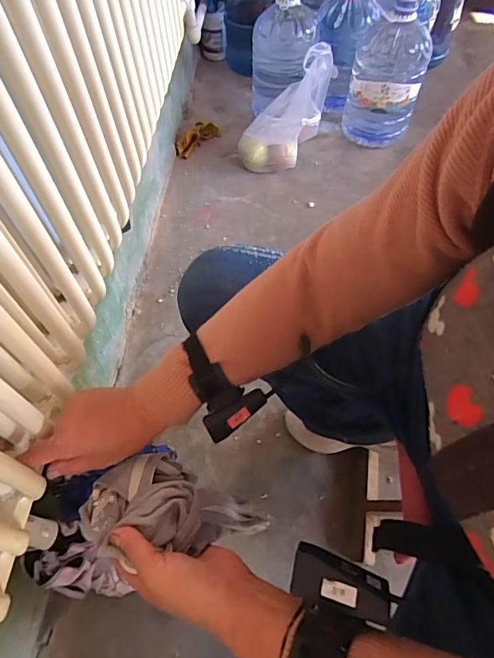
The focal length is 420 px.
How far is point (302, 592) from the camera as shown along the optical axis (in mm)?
340

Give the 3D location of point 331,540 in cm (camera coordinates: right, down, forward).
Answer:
(14.2, 35.8, 78.0)

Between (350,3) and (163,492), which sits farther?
(350,3)

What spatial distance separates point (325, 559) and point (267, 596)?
0.194 ft

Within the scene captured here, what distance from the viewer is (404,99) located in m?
1.20

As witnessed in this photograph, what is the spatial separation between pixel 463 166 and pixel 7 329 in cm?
39.5

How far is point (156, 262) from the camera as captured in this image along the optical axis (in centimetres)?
109.1

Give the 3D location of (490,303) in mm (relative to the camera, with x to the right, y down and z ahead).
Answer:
(132, -15, 239)

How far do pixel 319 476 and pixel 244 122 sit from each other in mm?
1212

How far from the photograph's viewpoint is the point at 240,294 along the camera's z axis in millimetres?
422

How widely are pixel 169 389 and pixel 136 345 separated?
58.0 cm

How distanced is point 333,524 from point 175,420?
494 mm

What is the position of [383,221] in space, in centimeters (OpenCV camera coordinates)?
(10.0, -8.1, 31.2)

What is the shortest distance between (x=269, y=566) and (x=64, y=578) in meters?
0.34

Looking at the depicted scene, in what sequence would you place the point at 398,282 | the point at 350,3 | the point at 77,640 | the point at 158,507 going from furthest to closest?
the point at 350,3 > the point at 77,640 > the point at 158,507 > the point at 398,282

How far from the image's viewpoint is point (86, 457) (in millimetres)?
420

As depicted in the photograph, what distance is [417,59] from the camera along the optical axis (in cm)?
112.9

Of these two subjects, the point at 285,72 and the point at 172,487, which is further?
the point at 285,72

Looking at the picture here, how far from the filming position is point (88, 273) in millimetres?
538

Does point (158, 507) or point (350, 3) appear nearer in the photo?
point (158, 507)

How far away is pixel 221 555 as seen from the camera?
39.3 cm

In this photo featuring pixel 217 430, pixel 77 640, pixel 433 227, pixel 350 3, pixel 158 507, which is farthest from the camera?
pixel 350 3

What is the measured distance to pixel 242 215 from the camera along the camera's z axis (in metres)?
1.18
